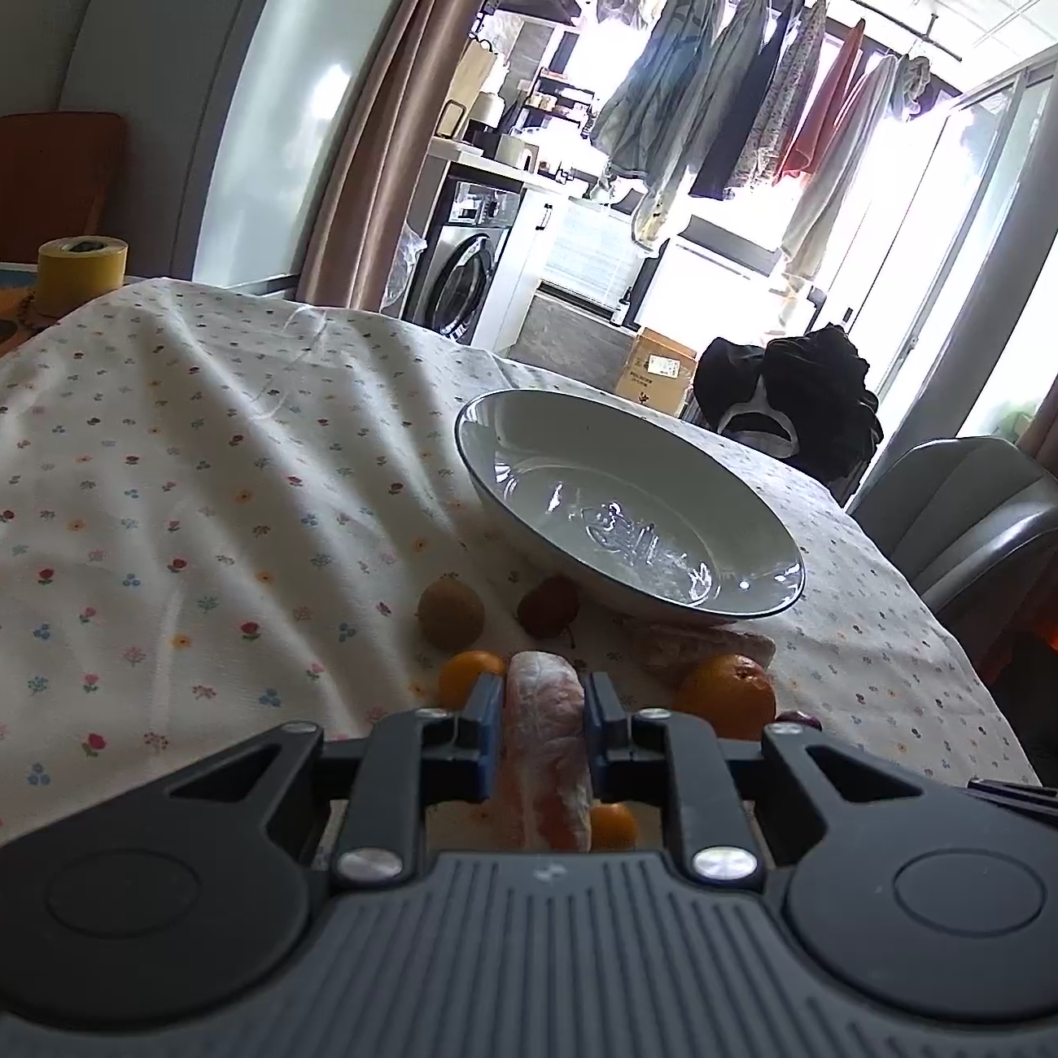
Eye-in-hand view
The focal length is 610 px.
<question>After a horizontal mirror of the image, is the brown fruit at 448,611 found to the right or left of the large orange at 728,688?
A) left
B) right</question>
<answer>B</answer>
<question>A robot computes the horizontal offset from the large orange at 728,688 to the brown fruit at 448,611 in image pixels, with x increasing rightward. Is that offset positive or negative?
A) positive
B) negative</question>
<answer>B</answer>
